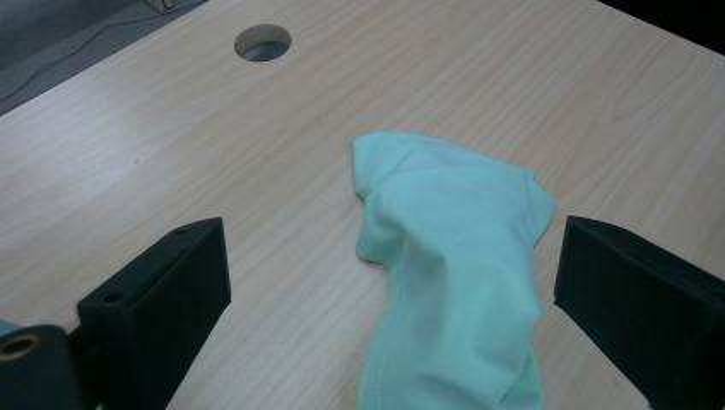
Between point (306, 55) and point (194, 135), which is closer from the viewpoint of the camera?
point (194, 135)

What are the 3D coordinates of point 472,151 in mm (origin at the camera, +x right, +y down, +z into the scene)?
(73, -36, 247)

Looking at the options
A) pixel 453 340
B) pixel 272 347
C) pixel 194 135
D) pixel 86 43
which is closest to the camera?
pixel 453 340

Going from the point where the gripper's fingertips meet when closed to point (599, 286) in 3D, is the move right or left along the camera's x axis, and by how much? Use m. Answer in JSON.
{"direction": "right", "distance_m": 0.042}

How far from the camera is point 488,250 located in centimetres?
15.9

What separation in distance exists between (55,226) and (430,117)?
265mm

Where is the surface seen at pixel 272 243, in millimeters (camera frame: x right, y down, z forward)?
(-56, 24, 231)

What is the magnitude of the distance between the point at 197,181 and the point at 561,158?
25.5 cm

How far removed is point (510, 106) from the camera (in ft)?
0.935

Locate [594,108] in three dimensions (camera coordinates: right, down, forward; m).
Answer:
(0.179, -0.075, 0.284)

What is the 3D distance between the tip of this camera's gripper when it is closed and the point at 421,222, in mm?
68

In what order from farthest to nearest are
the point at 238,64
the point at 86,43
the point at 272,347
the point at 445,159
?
the point at 86,43 > the point at 238,64 > the point at 445,159 > the point at 272,347

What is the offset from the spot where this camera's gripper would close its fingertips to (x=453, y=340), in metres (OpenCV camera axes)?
(0.027, 0.047, 0.036)

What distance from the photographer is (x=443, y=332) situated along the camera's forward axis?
0.495 feet

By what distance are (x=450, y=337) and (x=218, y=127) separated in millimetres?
222

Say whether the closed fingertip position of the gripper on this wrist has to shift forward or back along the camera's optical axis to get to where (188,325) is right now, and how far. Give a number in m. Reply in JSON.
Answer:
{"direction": "back", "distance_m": 0.037}

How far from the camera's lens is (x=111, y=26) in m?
1.381

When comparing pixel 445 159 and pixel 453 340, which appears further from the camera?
pixel 445 159

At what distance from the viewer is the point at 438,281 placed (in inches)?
6.40

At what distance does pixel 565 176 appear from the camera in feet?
0.835

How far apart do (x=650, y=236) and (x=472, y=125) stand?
13.5cm

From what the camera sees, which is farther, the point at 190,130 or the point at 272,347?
the point at 190,130

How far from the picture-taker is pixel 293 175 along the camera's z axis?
256 millimetres

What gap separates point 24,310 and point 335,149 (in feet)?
0.686

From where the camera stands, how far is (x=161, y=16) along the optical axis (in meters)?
1.408

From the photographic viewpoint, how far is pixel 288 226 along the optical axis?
0.776 feet

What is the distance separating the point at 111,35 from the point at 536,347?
170.0 centimetres
